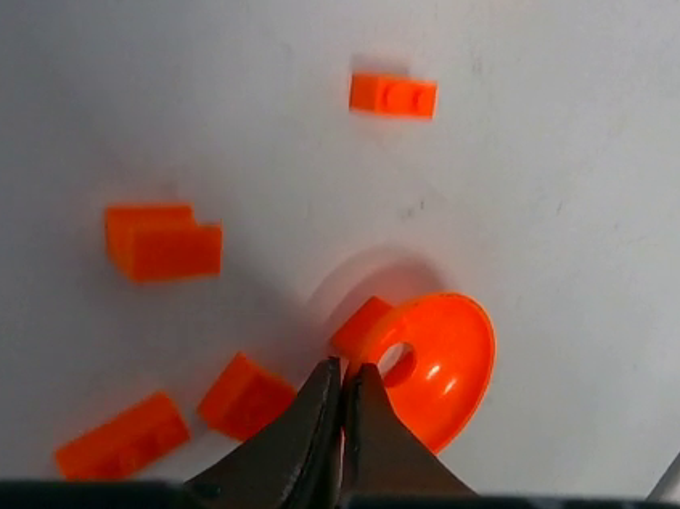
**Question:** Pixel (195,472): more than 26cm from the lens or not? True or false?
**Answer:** false

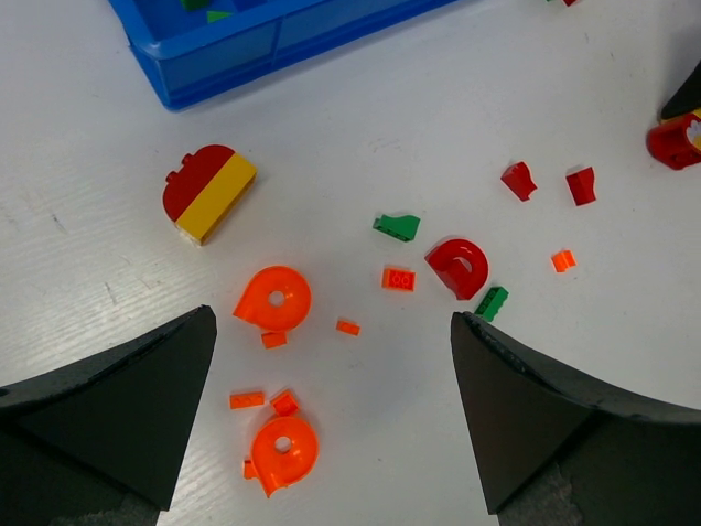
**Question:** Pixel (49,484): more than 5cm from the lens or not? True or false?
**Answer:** true

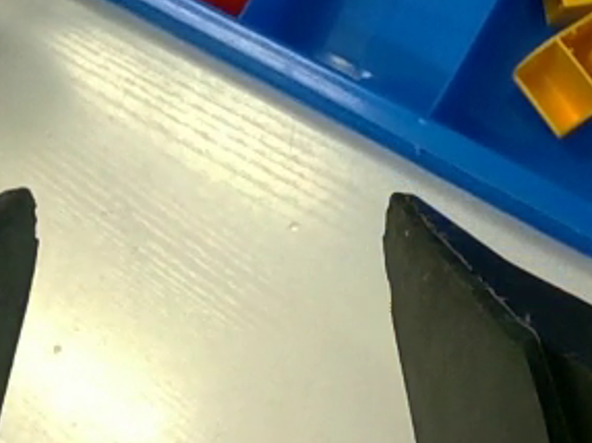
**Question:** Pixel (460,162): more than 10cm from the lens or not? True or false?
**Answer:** true

